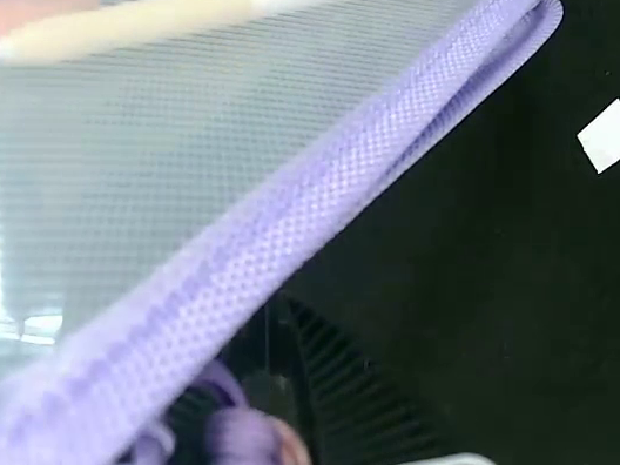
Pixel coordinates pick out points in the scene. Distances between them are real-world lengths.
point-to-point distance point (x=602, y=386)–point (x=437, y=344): 8.6 cm
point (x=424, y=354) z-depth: 26.0 cm
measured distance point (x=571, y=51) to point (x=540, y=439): 18.7 cm
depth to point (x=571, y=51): 22.7 cm
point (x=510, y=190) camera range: 24.1 cm
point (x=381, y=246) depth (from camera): 24.7 cm
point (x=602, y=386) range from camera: 26.6 cm
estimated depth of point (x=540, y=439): 27.2 cm
